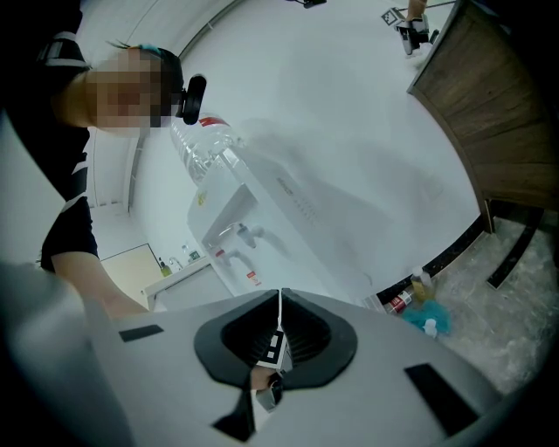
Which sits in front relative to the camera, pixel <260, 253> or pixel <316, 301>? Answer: pixel <316, 301>
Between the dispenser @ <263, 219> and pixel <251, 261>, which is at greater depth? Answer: pixel <251, 261>
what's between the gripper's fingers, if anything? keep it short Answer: Can't tell for sure; a small black-and-white patterned item is visible there
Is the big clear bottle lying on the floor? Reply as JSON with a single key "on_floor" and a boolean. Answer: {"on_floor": false}
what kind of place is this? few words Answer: indoor room with white walls
